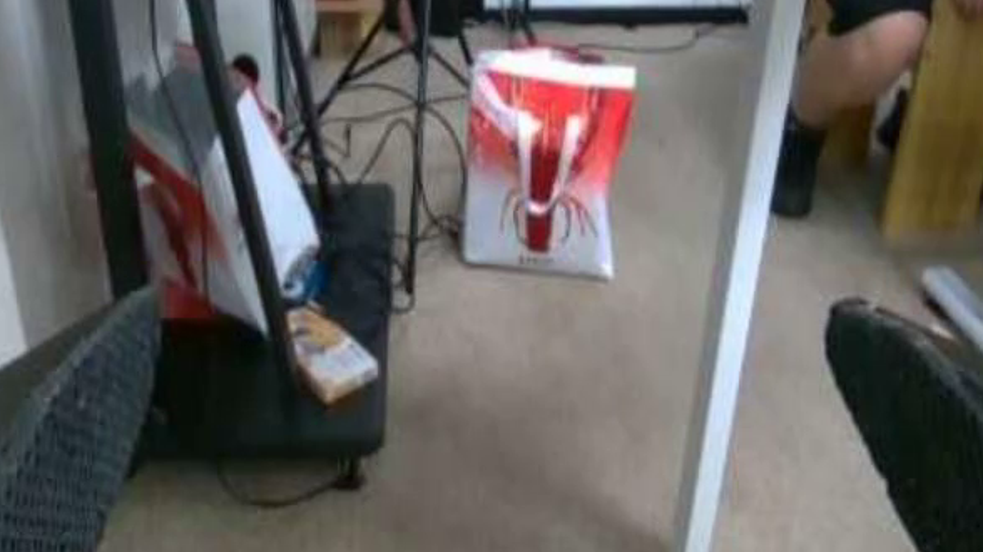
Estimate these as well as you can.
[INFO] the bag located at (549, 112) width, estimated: 262 mm.
